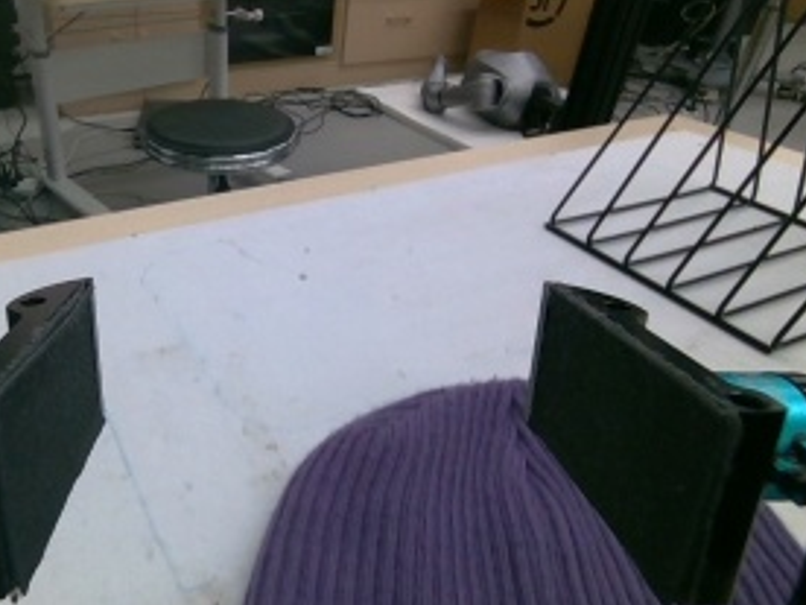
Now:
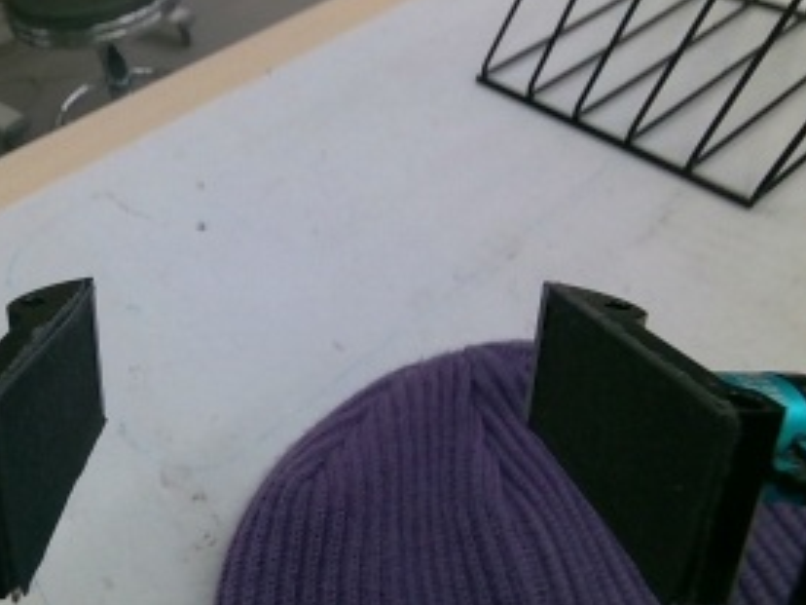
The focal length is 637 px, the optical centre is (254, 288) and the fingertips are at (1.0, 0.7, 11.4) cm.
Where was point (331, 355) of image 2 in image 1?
[395, 379]
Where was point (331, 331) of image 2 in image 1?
[397, 363]
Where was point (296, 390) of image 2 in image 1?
[361, 395]
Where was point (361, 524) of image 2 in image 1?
[403, 488]
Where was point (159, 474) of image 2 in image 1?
[241, 426]
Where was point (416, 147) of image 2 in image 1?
[488, 259]
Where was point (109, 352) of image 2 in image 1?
[214, 341]
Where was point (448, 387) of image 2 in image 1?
[492, 398]
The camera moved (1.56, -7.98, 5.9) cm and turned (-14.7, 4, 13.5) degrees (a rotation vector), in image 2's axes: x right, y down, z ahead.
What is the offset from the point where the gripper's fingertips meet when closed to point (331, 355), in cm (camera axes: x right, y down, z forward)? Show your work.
Match in image 1: (395, 379)
Lens distortion: small
Corrected for the turn = (395, 379) rotated by (14.7, -4, -13.5) degrees = (347, 186)
Shift in y = 186 - 355 = -169 px
Pixels from centre = 186 - 288 = -102 px
Depth = (focal length · move down - pixels from centre · move ahead) / shift = (637 · (-7.98) - (-102) · 5.9) / (-169) = (-5083.26 - (-601.8)) / (-169) = -4481.46 / (-169) = 26.5 cm
Right of the camera = (x - centre x) · depth / focal length = (331 - 254) · 26.5 / 637 = 3.2 cm
Down from the camera = (y - centre y) · depth / focal length = (355 - 288) · 26.5 / 637 = 2.8 cm
From the fingertips = (right, down, depth) - fingertips = (3.2, 2.8, 26.5) - (1.0, 0.7, 11.4) = (2.2, 2.1, 15.1) cm
Between the fingers? no
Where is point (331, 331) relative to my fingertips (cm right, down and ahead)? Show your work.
Match in image 1: (397, 363)
Lens distortion: small
Corrected for the turn = (397, 363) rotated by (14.7, -4, -13.5) degrees = (346, 170)
Shift in y = 170 - 331 = -161 px
Pixels from centre = 170 - 288 = -118 px
Depth = (focal length · move down - pixels from centre · move ahead) / shift = (637 · (-7.98) - (-118) · 5.9) / (-161) = (-5083.26 - (-696.2)) / (-161) = -4387.06 / (-161) = 27.2 cm
Right of the camera = (x - centre x) · depth / focal length = (331 - 254) · 27.2 / 637 = 3.3 cm
Down from the camera = (y - centre y) · depth / focal length = (331 - 288) · 27.2 / 637 = 1.8 cm
From the fingertips = (right, down, depth) - fingertips = (3.3, 1.8, 27.2) - (1.0, 0.7, 11.4) = (2.3, 1.1, 15.8) cm
Between the fingers? no
